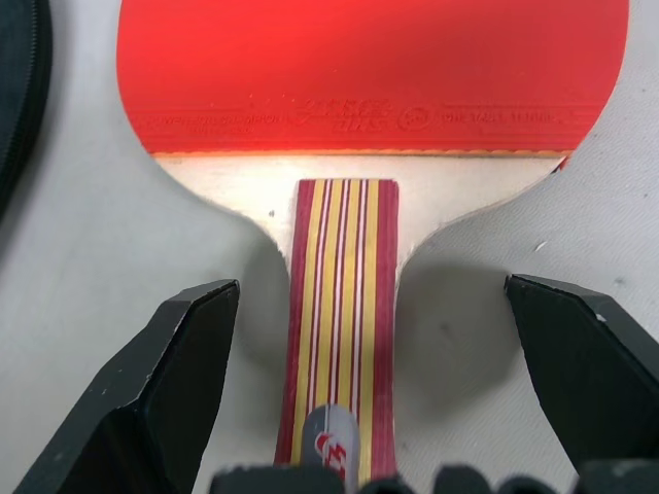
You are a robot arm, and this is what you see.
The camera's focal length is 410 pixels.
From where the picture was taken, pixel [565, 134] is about 0.095 m away.
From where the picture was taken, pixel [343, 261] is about 0.096 m away.
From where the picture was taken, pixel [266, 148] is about 0.103 m away.
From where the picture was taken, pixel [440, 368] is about 0.098 m away.
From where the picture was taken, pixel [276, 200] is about 0.099 m away.
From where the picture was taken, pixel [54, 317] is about 0.118 m away.
